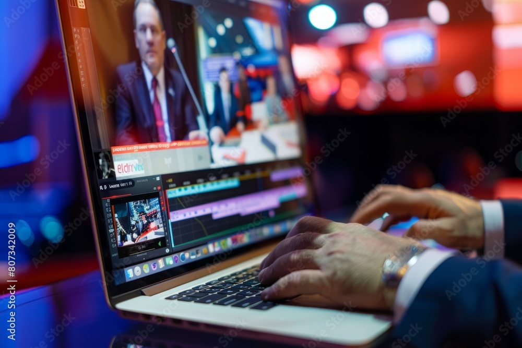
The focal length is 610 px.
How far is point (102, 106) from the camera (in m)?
0.712
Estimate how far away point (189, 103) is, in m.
0.838
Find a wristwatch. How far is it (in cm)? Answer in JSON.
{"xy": [398, 269], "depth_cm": 61.2}
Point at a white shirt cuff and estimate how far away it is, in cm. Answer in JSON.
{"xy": [417, 279], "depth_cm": 60.0}
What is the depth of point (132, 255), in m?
0.713
